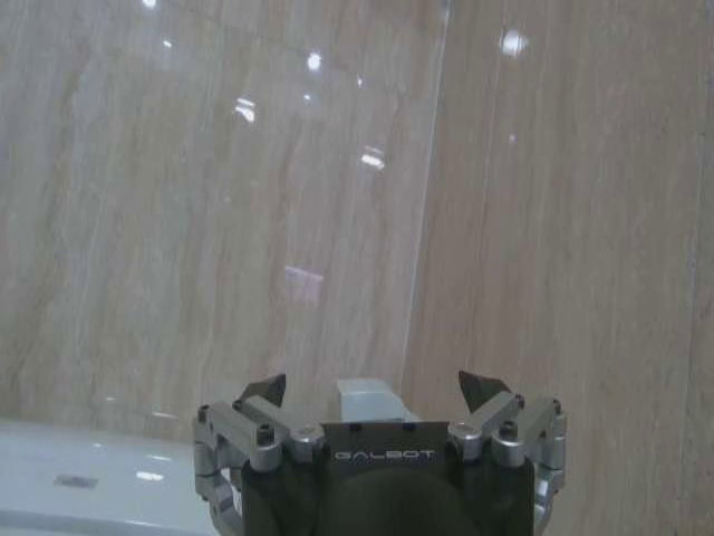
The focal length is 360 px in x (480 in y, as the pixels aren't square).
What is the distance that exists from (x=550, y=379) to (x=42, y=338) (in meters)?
0.75

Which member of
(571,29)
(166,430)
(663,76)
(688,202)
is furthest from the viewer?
(166,430)

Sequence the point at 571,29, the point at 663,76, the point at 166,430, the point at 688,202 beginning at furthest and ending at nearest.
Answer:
the point at 166,430 → the point at 571,29 → the point at 663,76 → the point at 688,202

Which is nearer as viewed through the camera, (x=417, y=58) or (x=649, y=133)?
(x=649, y=133)

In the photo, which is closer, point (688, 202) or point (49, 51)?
point (688, 202)

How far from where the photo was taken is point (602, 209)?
324 millimetres

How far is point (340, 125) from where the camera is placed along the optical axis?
2.492ft

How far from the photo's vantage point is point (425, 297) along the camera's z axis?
0.70m

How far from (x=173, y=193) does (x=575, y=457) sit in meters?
0.69

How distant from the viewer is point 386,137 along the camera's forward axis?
2.541 ft

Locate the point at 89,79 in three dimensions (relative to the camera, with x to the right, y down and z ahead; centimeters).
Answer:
(-50.6, -27.2, 66.4)

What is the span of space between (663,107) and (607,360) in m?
0.16

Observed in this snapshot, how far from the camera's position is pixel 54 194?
2.051ft

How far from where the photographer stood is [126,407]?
0.61 meters

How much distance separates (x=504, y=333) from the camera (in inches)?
17.19

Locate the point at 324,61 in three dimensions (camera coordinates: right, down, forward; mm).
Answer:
(-79, -339, 765)

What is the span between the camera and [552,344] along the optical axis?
0.36m

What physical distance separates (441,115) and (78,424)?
796 millimetres

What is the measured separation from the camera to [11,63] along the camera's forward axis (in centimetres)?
63.6

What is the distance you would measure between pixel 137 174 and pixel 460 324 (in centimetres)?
60.9

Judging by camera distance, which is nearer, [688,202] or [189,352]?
[688,202]

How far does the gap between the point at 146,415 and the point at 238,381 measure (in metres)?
0.15

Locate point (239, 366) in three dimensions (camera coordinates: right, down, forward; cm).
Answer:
(-22.3, 12.7, 66.0)
